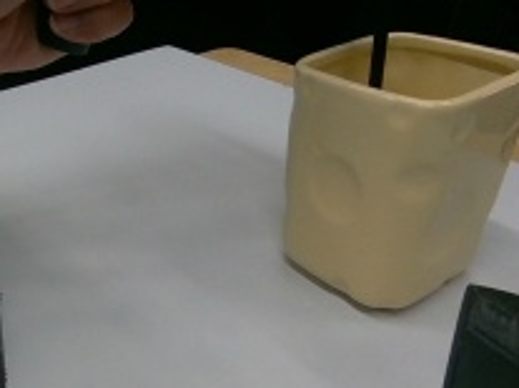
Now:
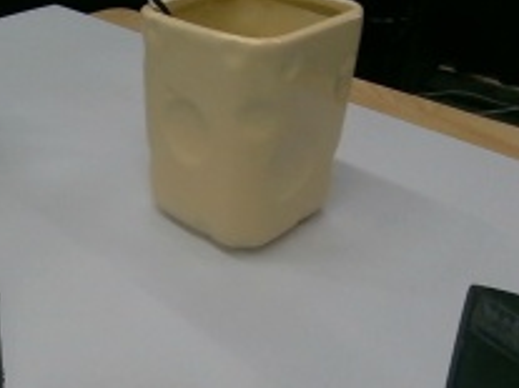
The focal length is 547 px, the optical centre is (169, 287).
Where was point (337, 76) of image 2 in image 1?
[505, 136]
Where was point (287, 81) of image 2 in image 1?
[456, 144]
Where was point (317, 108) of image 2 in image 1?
[480, 170]
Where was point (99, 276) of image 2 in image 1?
[231, 330]
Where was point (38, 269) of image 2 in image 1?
[169, 318]
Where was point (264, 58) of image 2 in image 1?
[436, 121]
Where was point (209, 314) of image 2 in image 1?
[350, 379]
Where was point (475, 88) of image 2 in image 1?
out of view
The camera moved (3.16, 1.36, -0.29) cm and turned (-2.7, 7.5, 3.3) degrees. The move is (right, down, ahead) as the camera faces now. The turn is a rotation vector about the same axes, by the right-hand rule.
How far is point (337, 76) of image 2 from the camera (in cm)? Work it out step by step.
Match in image 1: (505, 136)
Lens distortion: small
Without the rotation = (505, 136) rotated by (2.7, -7.5, -3.3) degrees = (408, 103)
Shift in x = 408 − 337 = 71 px
Pixels from centre = 408 − 169 = 239 px
Depth = (focal length × move right − pixels from centre × move ahead) / shift = (547 × 3.16 − 239 × (-0.29)) / 71 = (1728.52 − (-69.31)) / 71 = 1797.83 / 71 = 25.3 cm
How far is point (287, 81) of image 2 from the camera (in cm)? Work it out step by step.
Match in image 1: (456, 144)
Lens distortion: small
Without the rotation = (456, 144) rotated by (2.7, -7.5, -3.3) degrees = (364, 111)
Shift in x = 364 − 287 = 77 px
Pixels from centre = 364 − 169 = 195 px
Depth = (focal length × move right − pixels from centre × move ahead) / shift = (547 × 3.16 − 195 × (-0.29)) / 77 = (1728.52 − (-56.55)) / 77 = 1785.07 / 77 = 23.2 cm
